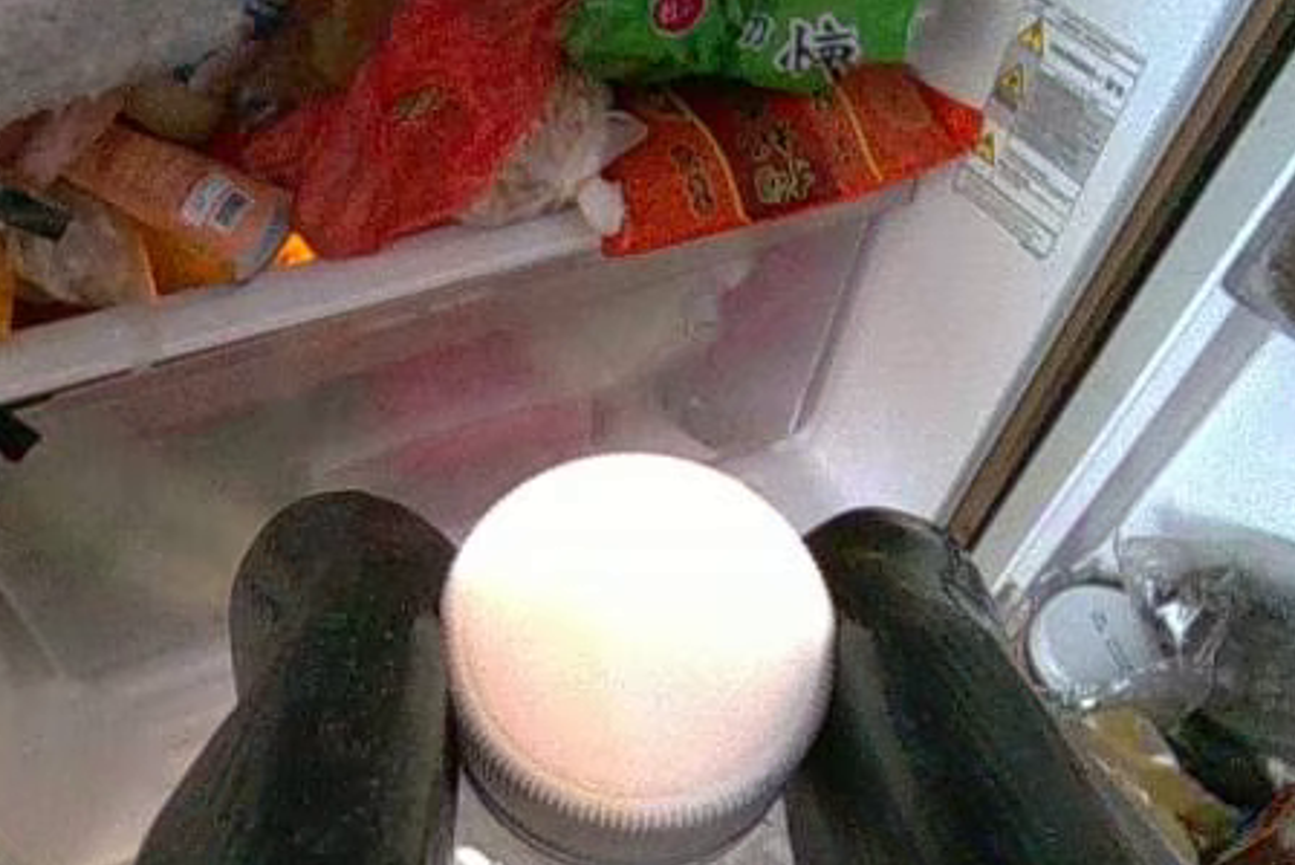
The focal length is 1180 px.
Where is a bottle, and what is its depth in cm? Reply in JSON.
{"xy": [625, 768], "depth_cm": 7.7}
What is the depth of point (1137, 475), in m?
0.591
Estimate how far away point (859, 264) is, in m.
0.704
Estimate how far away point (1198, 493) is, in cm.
56.9
